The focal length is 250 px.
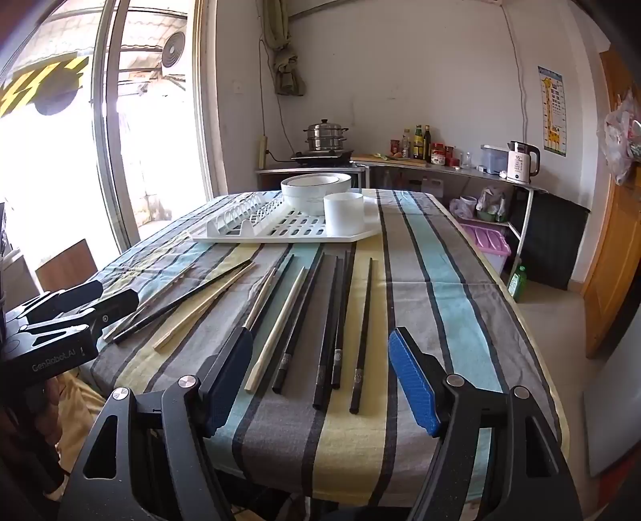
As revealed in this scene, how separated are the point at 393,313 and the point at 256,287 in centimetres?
16.9

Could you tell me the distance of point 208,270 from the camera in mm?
351

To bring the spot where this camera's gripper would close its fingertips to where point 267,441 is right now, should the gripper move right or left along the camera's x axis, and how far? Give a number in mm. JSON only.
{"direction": "left", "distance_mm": 37}

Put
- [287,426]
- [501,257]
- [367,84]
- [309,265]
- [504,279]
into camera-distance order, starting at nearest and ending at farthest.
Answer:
[287,426], [309,265], [501,257], [504,279], [367,84]

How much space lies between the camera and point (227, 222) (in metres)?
0.505

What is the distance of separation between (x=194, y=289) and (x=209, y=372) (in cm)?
26.3

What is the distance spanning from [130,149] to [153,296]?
285.8 centimetres

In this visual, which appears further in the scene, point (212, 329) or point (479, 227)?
point (479, 227)

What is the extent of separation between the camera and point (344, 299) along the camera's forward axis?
0.276 meters

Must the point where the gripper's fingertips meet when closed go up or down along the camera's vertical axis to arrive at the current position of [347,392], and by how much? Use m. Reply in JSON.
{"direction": "down", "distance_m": 0.060}

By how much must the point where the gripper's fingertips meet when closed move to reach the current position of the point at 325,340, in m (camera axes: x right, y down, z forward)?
(0.005, 0.030, 0.095)

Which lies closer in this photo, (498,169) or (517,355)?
(517,355)

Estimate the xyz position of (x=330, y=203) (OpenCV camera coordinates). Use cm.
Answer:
(1.9, -10.5, 38.8)

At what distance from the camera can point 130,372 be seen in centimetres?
17.8

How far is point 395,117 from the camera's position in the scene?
57.24 inches

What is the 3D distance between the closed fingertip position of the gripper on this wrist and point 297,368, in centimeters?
8.5

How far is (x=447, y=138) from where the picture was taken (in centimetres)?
137.0

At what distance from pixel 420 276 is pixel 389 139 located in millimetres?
1598

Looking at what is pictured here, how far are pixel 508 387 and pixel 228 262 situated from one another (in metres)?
0.395

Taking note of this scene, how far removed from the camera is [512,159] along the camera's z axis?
94.9 cm

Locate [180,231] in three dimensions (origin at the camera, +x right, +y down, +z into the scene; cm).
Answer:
(-34.4, -9.2, 54.0)

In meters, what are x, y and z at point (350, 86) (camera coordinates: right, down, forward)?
(0.237, -1.343, 1.450)

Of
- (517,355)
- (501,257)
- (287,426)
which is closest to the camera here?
(287,426)

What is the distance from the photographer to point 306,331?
0.776 feet

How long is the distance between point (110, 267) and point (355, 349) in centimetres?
52.2

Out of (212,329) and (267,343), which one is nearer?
(267,343)

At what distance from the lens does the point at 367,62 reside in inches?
51.32
